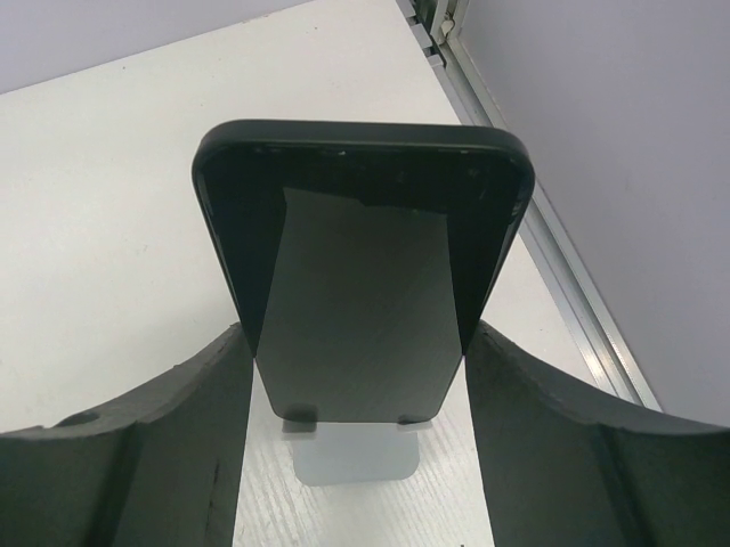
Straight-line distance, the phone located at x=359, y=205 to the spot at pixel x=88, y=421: 63 mm.
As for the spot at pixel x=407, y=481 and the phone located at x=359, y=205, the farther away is the spot at pixel x=407, y=481.
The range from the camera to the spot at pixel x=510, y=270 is 271 mm.
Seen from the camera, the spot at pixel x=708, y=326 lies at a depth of 236 mm.
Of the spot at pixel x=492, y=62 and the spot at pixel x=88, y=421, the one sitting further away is the spot at pixel x=492, y=62.
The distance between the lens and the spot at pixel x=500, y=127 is 348 mm.
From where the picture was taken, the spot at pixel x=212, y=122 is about 286 mm away.
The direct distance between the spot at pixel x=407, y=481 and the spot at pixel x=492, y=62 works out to 301 mm.
